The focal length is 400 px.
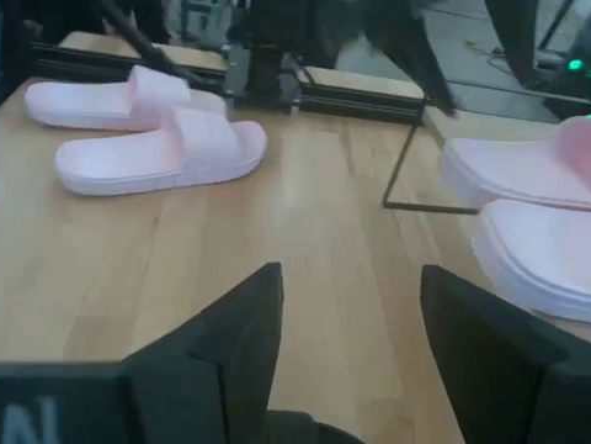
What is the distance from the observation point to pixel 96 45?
0.71m

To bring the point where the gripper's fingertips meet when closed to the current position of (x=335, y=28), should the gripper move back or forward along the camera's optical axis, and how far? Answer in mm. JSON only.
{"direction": "forward", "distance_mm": 145}

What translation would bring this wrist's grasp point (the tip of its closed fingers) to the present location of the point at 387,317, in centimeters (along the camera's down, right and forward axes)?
(7.9, 7.7, 29.4)

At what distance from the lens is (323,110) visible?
27.00 inches

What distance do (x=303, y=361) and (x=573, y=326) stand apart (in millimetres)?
210

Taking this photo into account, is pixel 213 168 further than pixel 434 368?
Yes

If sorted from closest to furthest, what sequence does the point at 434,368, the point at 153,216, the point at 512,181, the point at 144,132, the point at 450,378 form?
the point at 450,378 < the point at 512,181 < the point at 434,368 < the point at 153,216 < the point at 144,132

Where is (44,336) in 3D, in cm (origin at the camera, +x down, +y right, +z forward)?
(9.3, -20.3, 33.6)

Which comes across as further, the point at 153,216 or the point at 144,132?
the point at 144,132

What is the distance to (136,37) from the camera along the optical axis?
23.40 inches

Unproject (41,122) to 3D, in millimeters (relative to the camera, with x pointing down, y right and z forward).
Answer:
(-131, -334, 543)

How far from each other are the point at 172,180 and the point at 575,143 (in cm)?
41.6

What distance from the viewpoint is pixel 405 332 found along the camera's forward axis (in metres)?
0.39

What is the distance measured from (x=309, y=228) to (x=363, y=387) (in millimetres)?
195

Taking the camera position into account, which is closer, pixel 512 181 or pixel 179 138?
pixel 512 181

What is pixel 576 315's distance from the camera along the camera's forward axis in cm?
23.3

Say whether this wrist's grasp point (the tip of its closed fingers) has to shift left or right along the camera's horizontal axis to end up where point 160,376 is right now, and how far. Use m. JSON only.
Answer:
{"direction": "left", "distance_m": 0.031}

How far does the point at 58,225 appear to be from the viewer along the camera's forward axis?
1.382ft

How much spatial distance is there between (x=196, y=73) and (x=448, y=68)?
3437 mm

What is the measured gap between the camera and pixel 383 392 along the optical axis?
343mm

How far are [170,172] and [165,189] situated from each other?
2.8 centimetres

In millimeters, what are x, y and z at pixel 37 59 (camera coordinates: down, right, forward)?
(-243, -387, 619)

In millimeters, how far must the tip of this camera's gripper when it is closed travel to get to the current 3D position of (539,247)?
199

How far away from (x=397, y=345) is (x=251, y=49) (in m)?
0.48

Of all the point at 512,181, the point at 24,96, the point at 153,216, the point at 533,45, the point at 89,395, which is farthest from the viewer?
the point at 24,96

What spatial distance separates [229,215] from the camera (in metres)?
0.47

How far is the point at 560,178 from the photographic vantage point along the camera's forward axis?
0.32 metres
